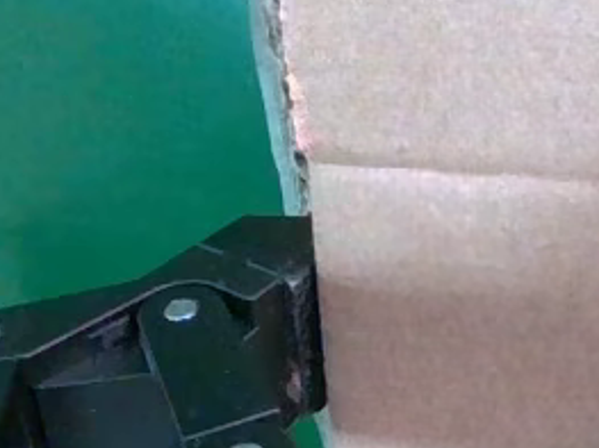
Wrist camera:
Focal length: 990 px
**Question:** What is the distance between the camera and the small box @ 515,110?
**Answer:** about 4.6in

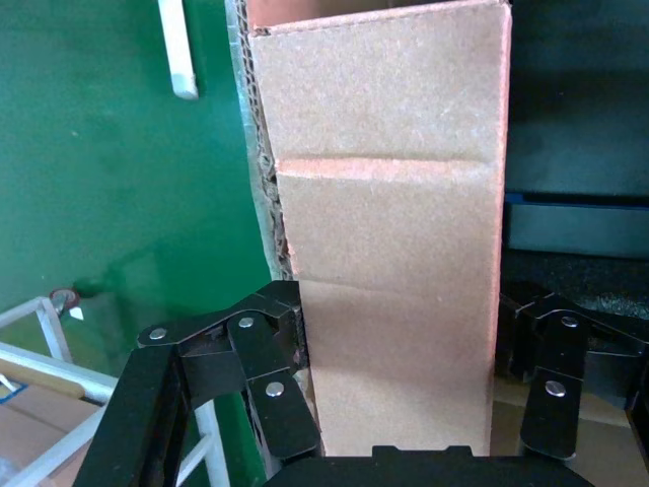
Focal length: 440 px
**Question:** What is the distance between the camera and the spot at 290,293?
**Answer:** about 5.7in

